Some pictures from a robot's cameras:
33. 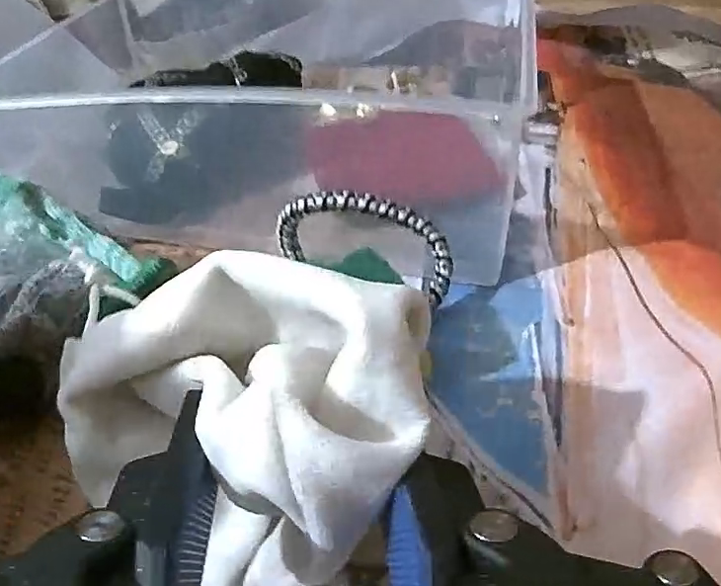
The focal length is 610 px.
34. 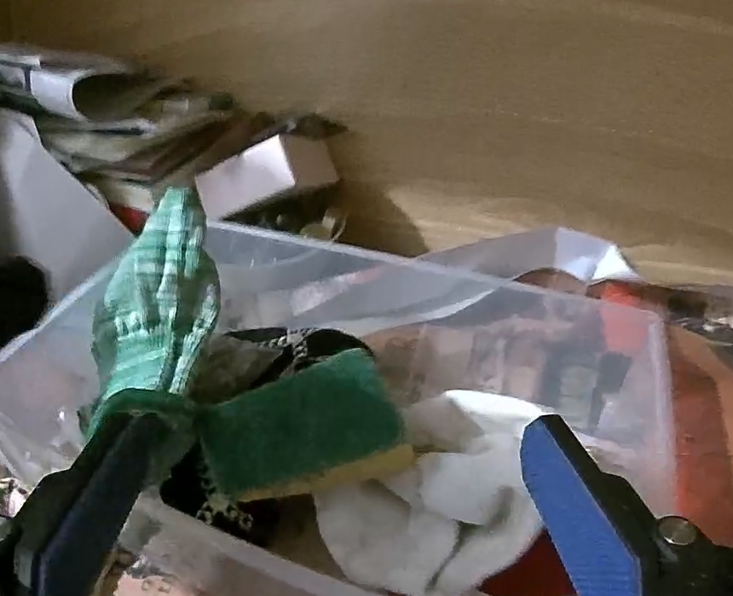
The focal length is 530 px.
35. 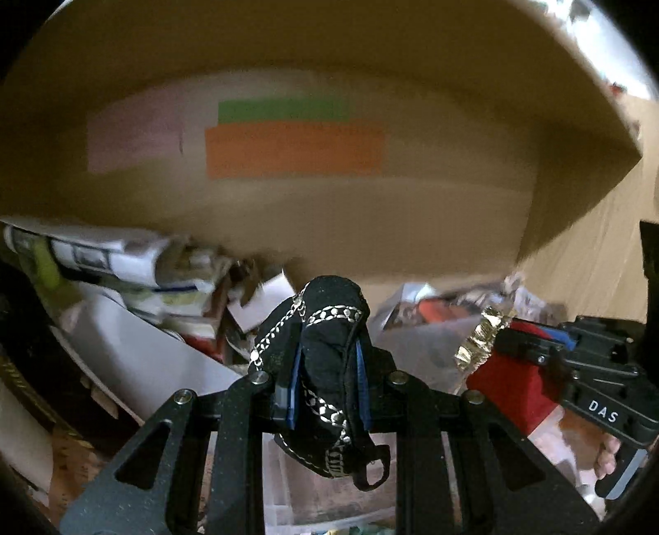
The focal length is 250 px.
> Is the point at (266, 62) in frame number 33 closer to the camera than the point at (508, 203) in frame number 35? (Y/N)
Y.
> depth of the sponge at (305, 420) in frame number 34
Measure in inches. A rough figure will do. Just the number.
6
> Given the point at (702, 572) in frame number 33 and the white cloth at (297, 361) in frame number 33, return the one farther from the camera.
white cloth at (297, 361) in frame number 33
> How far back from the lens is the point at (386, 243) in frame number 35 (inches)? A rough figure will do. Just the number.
13
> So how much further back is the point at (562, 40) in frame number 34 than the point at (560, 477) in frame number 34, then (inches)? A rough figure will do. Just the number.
7
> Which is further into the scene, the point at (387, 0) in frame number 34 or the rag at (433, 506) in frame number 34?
point at (387, 0) in frame number 34
